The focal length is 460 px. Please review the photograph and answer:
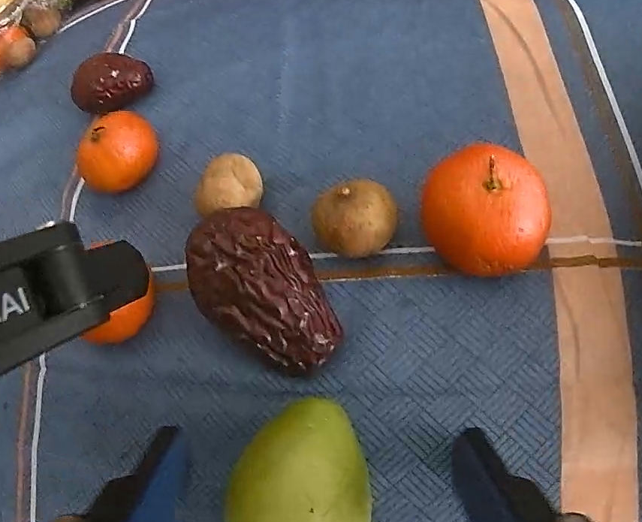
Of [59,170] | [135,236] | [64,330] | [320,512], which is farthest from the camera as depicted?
[59,170]

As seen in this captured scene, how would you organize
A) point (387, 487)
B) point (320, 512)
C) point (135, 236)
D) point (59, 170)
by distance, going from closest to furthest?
point (320, 512) < point (387, 487) < point (135, 236) < point (59, 170)

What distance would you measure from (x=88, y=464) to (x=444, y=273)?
0.457 ft

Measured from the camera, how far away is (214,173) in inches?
5.97

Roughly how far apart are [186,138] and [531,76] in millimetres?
144

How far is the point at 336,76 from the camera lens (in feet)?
0.59

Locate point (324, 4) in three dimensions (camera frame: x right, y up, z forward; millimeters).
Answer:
(2, 128, 203)

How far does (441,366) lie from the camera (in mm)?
127

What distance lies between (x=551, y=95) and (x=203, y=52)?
162 millimetres

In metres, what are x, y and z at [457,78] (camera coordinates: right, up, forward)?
(0.053, 0.073, 0.166)

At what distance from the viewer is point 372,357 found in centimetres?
13.3

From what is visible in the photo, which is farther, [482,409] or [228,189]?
[228,189]

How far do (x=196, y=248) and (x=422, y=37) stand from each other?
131 millimetres

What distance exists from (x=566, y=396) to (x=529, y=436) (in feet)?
0.05

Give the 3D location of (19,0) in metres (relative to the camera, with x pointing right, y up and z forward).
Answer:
(-0.208, 0.191, 0.234)

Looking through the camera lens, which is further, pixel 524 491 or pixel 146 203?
pixel 146 203

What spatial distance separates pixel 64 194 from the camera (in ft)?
0.65

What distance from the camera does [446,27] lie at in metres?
0.18

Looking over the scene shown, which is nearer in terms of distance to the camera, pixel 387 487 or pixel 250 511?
pixel 250 511

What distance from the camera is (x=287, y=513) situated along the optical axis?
3.56 inches

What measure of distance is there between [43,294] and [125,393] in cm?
8.9

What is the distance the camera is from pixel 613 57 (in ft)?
0.51

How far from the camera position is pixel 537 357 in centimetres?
12.1
